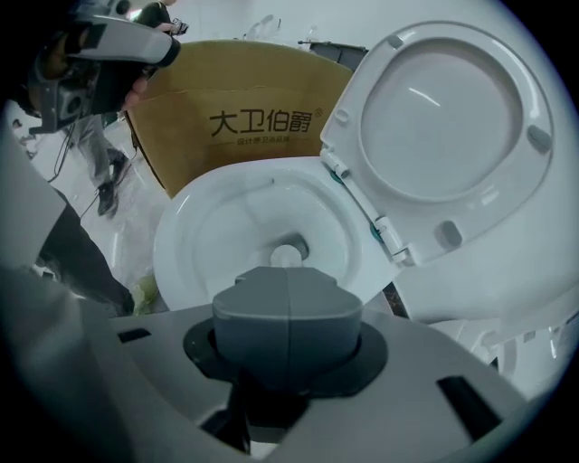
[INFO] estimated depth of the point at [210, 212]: 0.25 meters
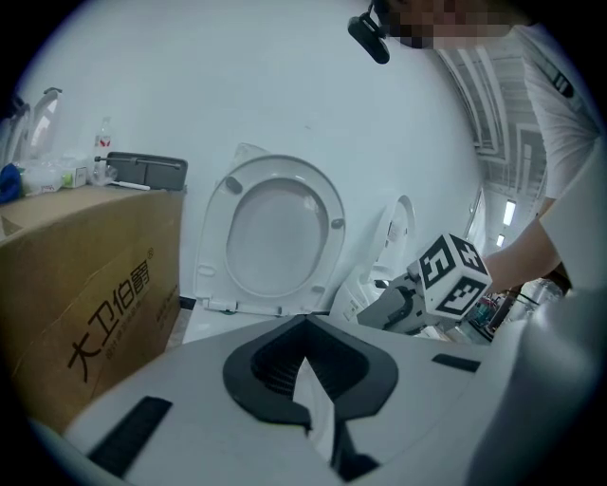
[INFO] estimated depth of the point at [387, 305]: 0.21 meters
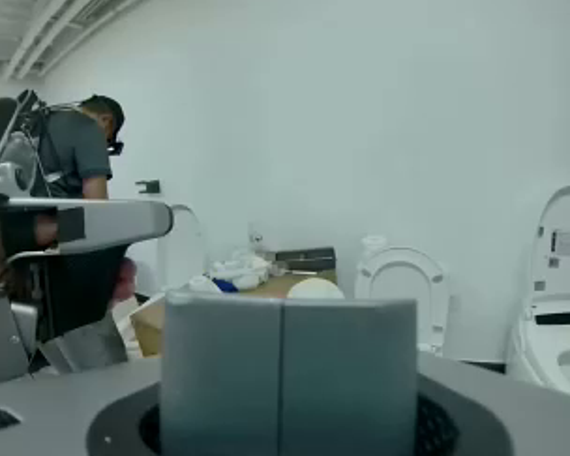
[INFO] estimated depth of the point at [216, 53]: 1.48 meters
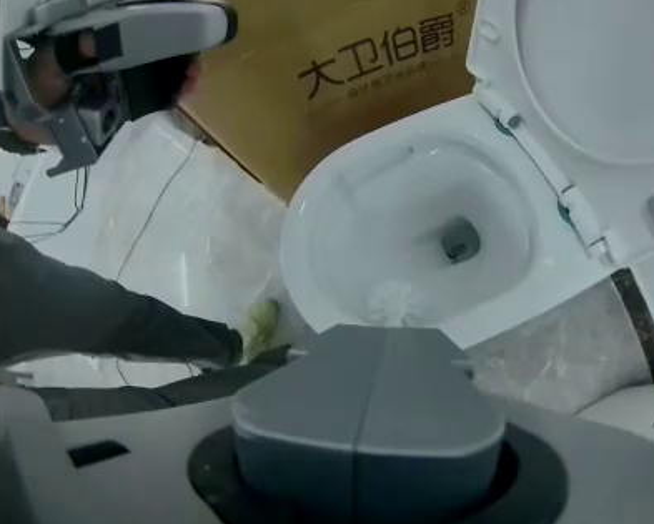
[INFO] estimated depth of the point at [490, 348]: 0.54 meters
